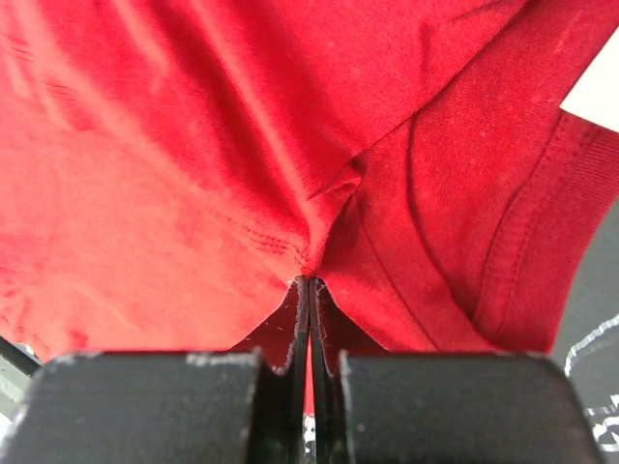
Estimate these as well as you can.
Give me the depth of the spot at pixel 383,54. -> Looks like 11.3 centimeters.
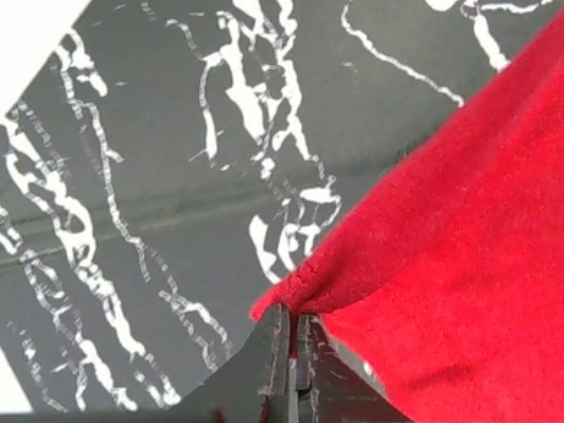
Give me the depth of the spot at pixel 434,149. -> Looks like 18.7 centimeters.
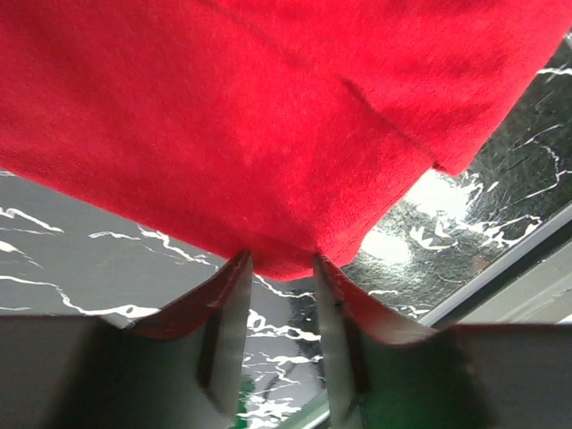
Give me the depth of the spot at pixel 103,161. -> Looks like 11.4 centimeters.
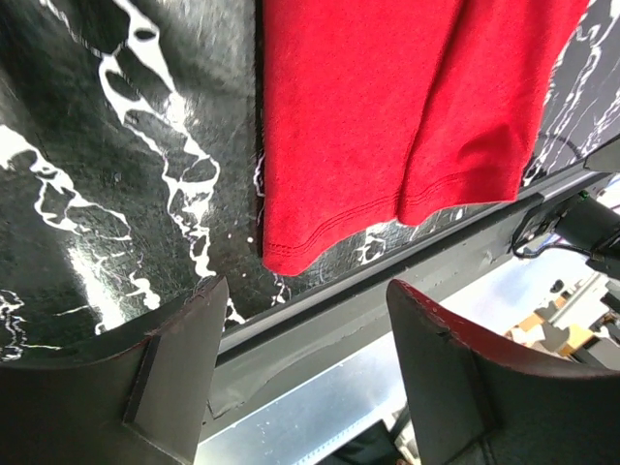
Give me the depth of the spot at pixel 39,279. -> Looks like 16.7 centimeters.
